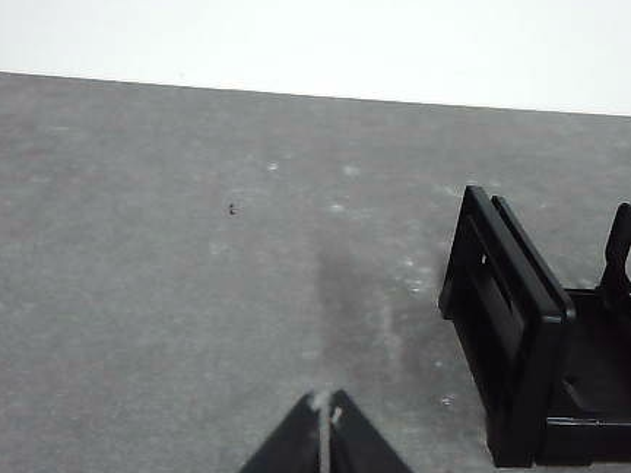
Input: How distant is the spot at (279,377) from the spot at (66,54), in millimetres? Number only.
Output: 506
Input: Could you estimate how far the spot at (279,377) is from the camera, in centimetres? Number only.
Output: 31.7
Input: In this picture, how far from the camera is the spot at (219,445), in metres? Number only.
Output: 0.277
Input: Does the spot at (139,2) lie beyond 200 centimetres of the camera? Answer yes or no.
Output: no
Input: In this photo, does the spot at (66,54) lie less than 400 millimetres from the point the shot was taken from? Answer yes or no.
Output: no
